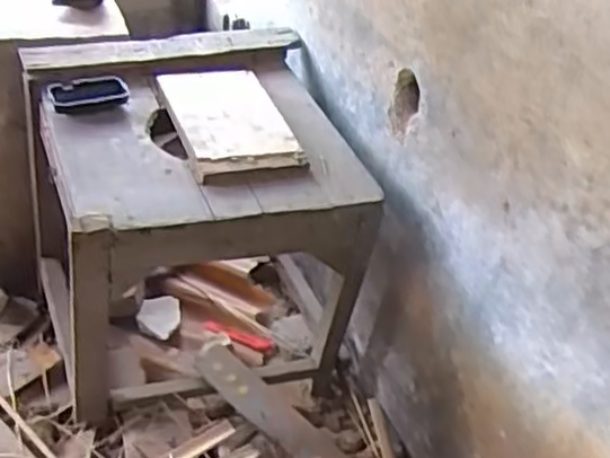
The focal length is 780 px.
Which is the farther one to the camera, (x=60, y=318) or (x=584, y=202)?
(x=60, y=318)

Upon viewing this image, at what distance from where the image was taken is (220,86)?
1183 millimetres

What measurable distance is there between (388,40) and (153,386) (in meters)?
0.635

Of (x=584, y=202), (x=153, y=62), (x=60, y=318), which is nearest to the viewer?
(x=584, y=202)

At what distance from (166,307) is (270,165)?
47.5 cm

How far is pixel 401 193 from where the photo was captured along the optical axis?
3.626 ft

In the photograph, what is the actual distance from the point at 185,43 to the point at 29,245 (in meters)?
0.485

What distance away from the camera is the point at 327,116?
4.083 ft

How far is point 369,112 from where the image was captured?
3.838 ft

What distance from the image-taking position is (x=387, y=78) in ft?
3.624

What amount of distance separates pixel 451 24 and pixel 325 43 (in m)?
0.346

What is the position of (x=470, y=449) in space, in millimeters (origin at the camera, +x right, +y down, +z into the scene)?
(228, 303, 1077)

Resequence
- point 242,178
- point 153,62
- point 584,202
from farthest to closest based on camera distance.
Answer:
point 153,62, point 242,178, point 584,202

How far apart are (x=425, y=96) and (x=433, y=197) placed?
0.447 ft

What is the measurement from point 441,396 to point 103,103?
0.637m

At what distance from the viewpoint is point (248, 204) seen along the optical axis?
1.011m

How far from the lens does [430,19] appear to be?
0.998 meters

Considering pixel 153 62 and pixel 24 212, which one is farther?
pixel 24 212

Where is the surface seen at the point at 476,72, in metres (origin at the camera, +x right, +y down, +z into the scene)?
(0.196, -0.178, 0.894)

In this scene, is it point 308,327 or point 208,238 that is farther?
point 308,327

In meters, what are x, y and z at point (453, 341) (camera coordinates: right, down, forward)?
(0.204, 0.154, 1.071)

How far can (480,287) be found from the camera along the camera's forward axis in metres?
1.008

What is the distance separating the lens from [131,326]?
1434 mm
